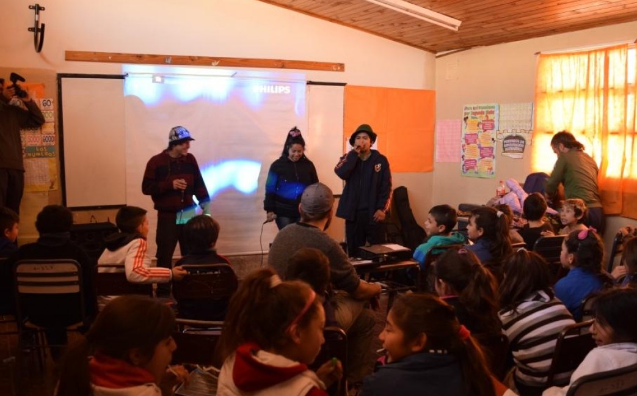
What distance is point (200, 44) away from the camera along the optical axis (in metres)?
6.23

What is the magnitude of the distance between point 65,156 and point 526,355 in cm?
494

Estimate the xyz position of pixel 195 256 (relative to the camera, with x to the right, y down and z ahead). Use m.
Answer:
(-0.67, 0.32, 3.14)

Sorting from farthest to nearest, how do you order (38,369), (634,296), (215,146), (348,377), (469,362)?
(215,146) > (38,369) > (348,377) > (634,296) > (469,362)

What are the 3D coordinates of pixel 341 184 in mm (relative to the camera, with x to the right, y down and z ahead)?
(277, -168, 7047)

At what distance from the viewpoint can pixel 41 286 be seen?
3.12 metres

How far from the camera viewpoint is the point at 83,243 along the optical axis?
17.2 feet

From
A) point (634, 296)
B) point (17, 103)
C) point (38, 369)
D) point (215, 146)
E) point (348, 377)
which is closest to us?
point (634, 296)

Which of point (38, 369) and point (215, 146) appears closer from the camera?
point (38, 369)

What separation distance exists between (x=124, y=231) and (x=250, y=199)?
128 inches

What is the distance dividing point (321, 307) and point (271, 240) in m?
5.12

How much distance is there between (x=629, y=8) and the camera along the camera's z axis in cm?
482

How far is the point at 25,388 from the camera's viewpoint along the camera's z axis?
338cm

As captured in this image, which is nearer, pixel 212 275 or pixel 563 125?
pixel 212 275

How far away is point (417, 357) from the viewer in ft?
5.16

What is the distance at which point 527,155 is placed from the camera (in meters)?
6.26

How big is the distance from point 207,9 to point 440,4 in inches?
97.7

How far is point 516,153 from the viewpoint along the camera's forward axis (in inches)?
251

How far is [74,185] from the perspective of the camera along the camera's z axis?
5.82m

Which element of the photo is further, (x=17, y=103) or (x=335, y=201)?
(x=335, y=201)

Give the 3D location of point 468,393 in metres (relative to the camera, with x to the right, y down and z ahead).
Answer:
(0.41, 0.53, 1.57)

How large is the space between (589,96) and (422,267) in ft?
9.98

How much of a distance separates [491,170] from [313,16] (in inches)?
108
